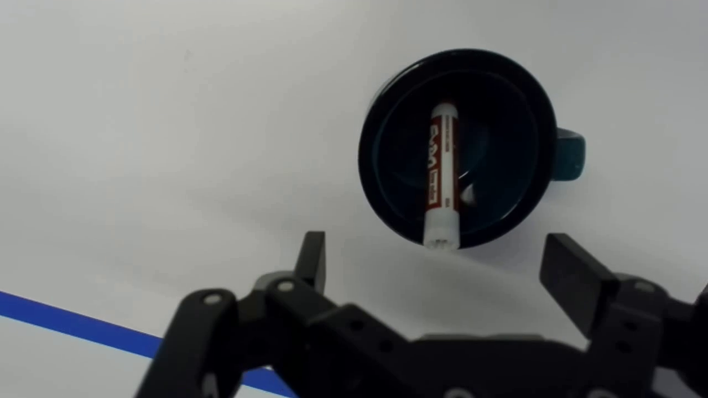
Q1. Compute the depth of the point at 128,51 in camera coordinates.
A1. 27.6 centimeters.

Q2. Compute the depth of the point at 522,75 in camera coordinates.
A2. 20.8 centimeters.

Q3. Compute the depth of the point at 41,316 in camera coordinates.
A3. 34.1 centimeters.

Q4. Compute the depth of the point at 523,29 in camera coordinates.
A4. 27.1 centimeters.

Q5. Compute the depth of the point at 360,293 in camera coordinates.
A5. 33.4 centimeters.

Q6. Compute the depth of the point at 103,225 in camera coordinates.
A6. 31.5 centimeters.

